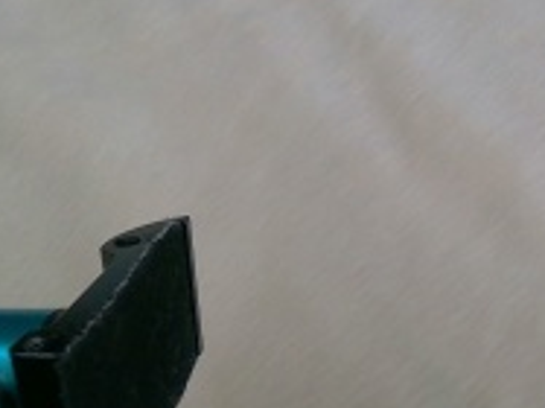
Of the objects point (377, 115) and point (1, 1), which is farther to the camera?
point (1, 1)

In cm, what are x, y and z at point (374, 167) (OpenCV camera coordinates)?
(3.3, -1.2, 20.1)

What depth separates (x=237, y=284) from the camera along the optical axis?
0.601 ft

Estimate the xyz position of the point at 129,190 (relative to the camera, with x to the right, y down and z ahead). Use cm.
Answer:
(-4.4, -0.4, 20.6)

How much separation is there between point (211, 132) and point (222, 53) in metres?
0.037

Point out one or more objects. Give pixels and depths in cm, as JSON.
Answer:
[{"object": "towel", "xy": [327, 100], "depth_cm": 21.9}]

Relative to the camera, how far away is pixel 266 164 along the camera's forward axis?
0.206 m

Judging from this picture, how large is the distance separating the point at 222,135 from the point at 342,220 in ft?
0.170

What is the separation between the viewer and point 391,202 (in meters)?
0.193

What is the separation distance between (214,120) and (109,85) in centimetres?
4.2

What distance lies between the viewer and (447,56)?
0.737 feet

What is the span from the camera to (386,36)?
23.4 cm

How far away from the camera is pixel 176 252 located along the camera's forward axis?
0.328 ft

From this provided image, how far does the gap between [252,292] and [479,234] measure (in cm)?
6.9

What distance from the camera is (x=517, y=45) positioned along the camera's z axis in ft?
0.738

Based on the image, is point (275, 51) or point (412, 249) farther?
point (275, 51)

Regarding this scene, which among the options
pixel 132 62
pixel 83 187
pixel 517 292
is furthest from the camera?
pixel 132 62

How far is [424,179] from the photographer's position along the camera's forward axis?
19.6 centimetres
